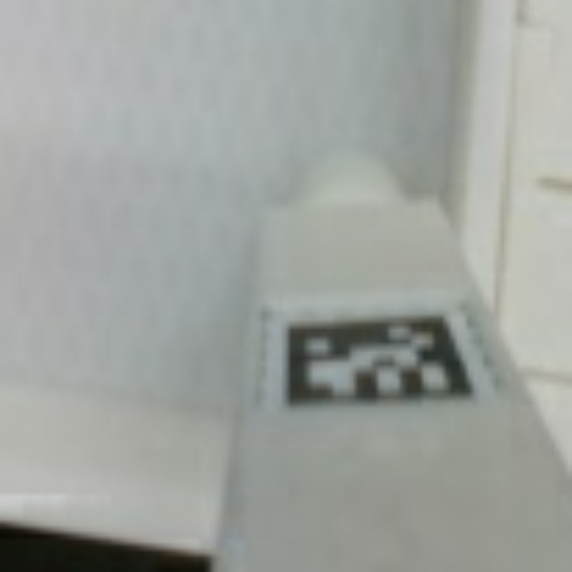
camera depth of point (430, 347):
0.107 m.
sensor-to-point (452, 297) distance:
0.121 m.
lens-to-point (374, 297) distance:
0.122 m.
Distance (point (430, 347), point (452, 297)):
0.015 m.
